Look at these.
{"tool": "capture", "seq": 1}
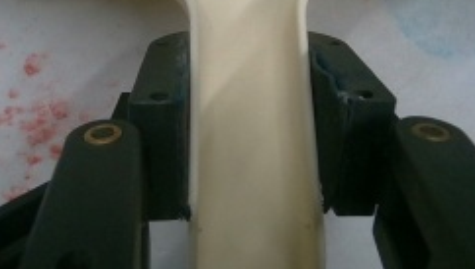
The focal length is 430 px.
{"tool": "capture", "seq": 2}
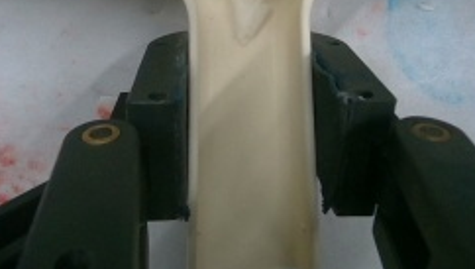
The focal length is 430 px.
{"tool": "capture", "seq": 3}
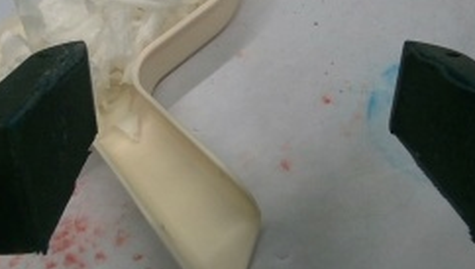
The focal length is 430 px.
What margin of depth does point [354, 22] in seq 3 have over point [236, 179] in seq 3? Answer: 0.027 metres
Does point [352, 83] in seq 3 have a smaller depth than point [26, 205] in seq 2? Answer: no
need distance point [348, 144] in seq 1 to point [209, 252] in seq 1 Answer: 0.042 metres
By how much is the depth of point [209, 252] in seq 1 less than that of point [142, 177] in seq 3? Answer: 0.054 metres
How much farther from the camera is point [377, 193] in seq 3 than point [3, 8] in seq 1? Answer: 0.020 metres
